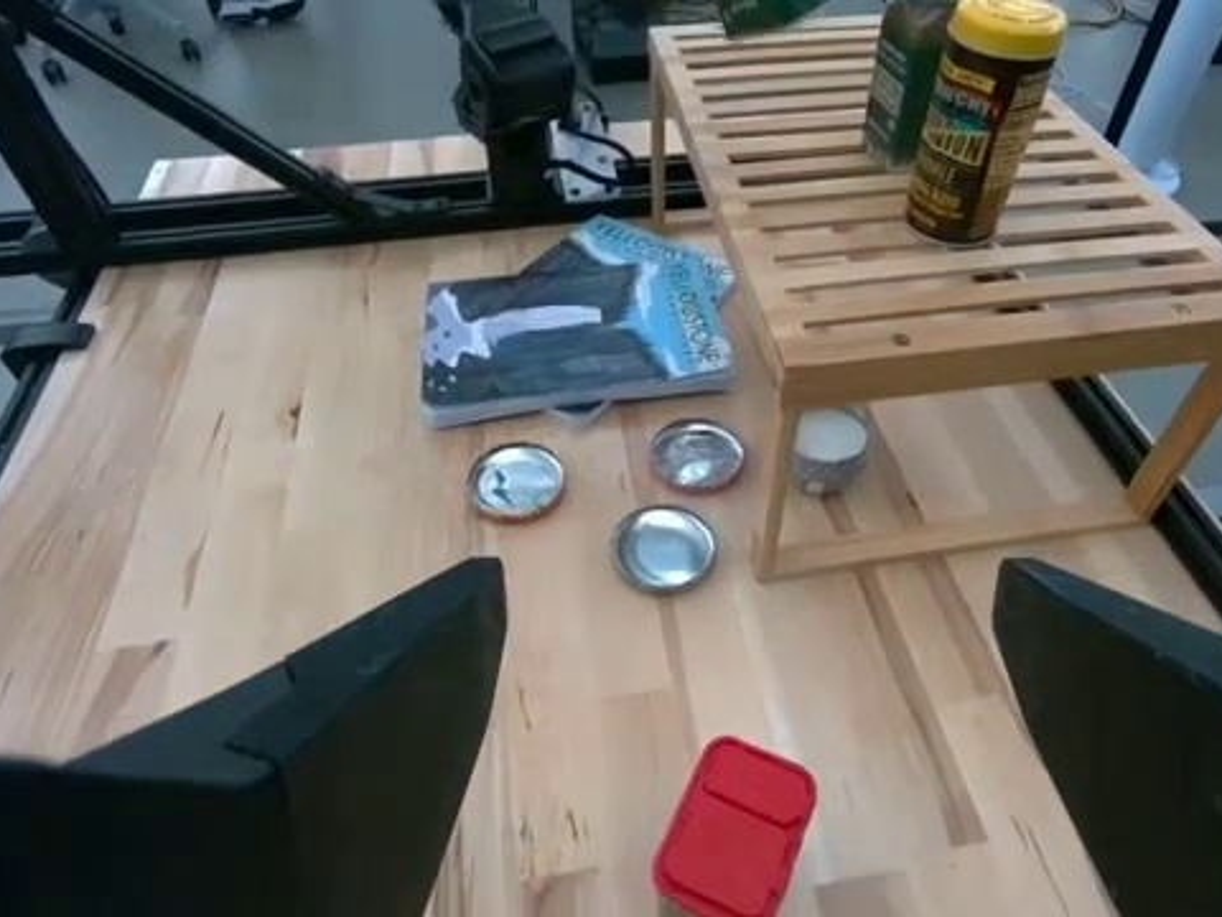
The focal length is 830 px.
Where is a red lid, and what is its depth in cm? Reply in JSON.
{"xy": [724, 864], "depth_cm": 30.1}
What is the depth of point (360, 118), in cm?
245.4
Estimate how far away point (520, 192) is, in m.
0.72
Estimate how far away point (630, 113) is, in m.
2.55
